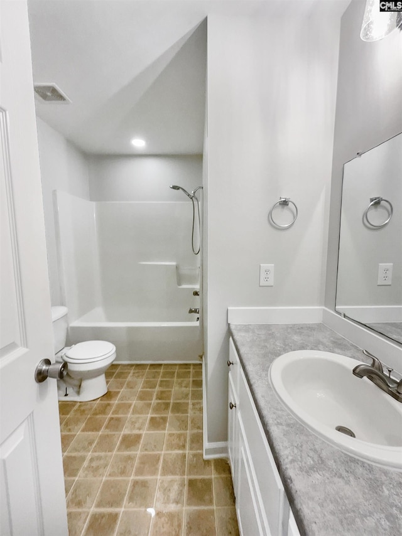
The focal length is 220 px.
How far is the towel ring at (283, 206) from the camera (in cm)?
120.9
